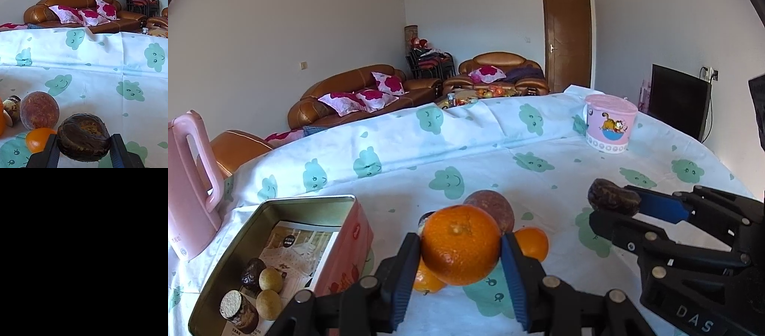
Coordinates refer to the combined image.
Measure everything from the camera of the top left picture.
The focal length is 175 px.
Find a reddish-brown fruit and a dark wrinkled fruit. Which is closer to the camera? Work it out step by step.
Reddish-brown fruit: pixel (39, 109), depth ~ 18.6 cm
Dark wrinkled fruit: pixel (84, 140), depth ~ 10.2 cm
Compare the depths: 10.2 < 18.6
Closer to the camera: dark wrinkled fruit
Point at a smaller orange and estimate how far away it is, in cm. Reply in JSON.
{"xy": [39, 139], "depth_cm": 16.5}
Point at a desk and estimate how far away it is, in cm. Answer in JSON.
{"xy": [166, 125], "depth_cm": 21.4}
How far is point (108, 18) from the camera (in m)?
2.685
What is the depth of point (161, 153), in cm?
17.7
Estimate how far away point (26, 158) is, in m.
0.177
